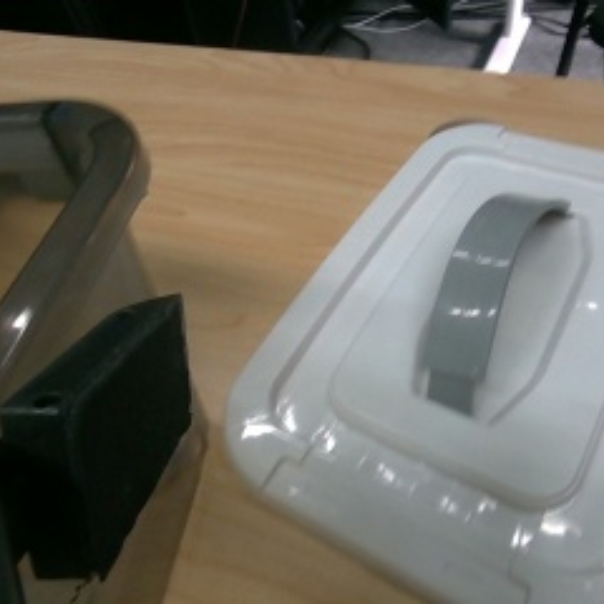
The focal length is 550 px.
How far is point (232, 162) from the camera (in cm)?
34.4
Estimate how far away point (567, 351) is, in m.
0.217
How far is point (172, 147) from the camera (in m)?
0.364
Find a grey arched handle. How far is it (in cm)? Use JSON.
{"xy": [466, 310], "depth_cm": 20.2}
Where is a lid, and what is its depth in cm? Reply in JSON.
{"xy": [426, 434], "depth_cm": 19.9}
